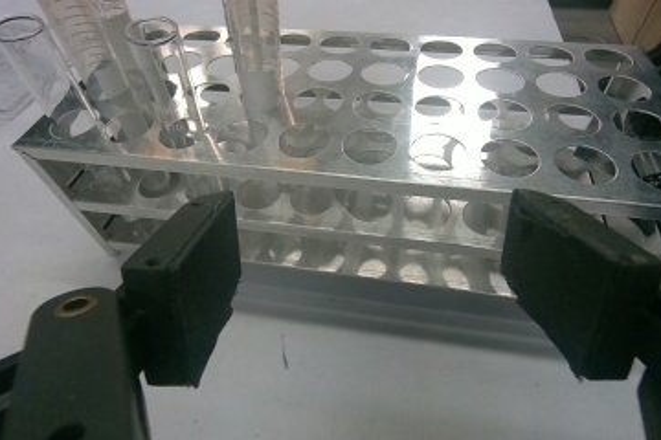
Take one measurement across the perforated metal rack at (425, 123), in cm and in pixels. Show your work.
Actual size ≈ 11.3 cm
Edges: (368, 275), (381, 36)
Apparent size = sqrt((381 - 368)^2 + (275 - 36)^2) = 239 px
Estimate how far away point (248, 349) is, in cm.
17.1
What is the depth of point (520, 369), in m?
0.16
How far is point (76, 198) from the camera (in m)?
0.17
